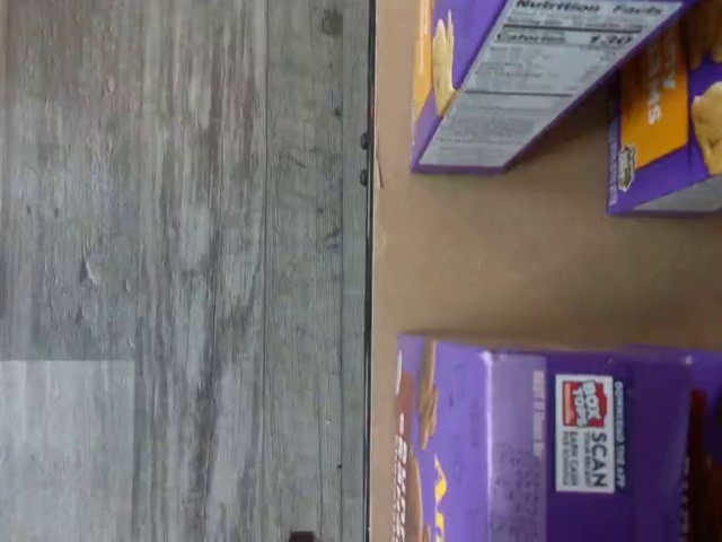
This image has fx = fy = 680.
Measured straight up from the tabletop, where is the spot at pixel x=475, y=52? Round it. Around 16 centimeters
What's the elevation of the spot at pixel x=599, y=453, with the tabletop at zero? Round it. Around 20 centimeters
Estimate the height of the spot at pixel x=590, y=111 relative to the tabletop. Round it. Around 0 centimeters
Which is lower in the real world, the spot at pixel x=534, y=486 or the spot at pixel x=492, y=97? The spot at pixel x=492, y=97
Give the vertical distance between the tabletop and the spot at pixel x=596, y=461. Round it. Around 20 centimeters
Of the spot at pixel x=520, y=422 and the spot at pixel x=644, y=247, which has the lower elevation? The spot at pixel x=644, y=247
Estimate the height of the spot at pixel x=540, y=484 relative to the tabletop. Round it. Around 20 centimeters
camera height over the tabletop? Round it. Around 35 centimeters
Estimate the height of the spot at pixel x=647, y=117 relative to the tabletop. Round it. Around 5 centimeters
